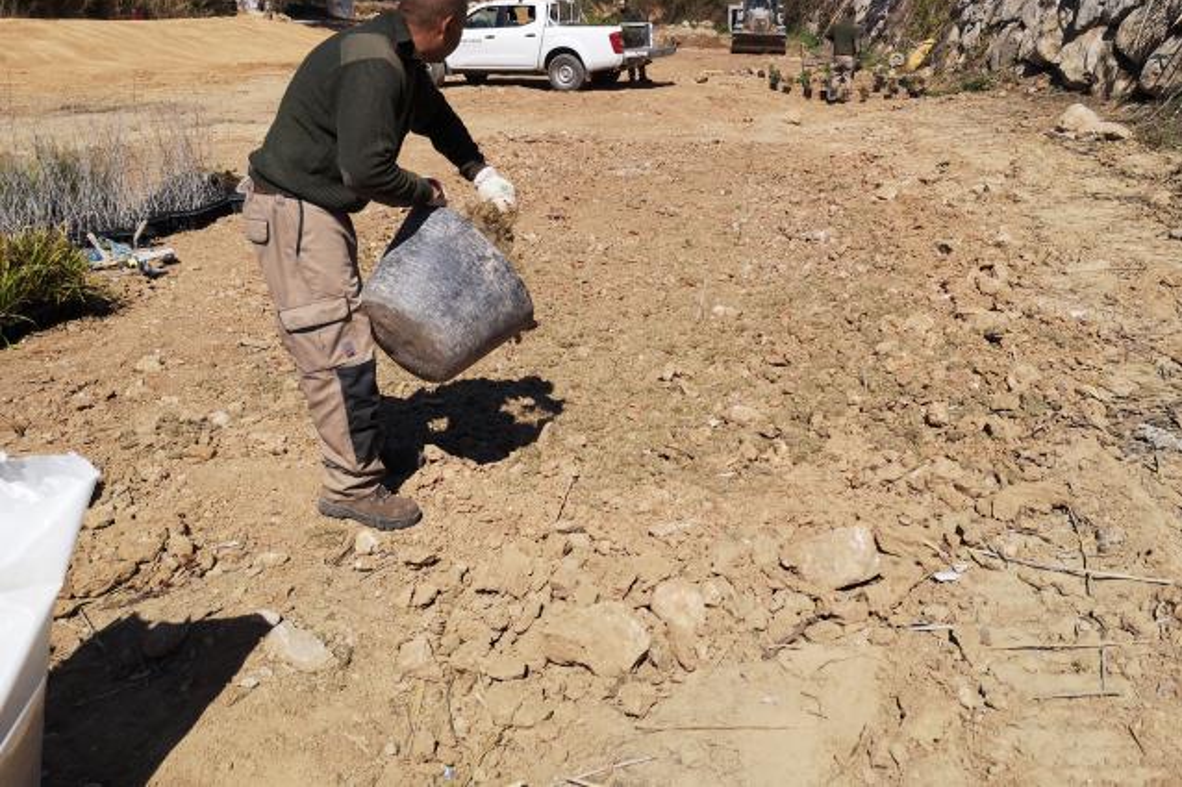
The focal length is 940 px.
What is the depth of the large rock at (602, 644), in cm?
236.7
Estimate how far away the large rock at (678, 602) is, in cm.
248.4
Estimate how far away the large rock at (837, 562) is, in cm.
261.1
